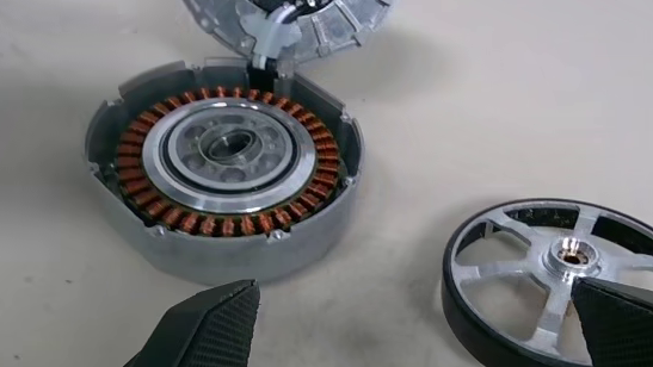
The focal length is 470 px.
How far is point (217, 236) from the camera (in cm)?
15.1
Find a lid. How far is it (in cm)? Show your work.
Position in the image: (285, 10)
Endpoints: (191, 13), (386, 13)
Apparent size = 386 − 191 = 195 px
True size ≈ 7.7 cm
Distance from the camera = focal length × true size ÷ apparent size = 470 × 7.7 ÷ 195 = 18.6 cm
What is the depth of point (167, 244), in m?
0.14
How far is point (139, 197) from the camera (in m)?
0.15
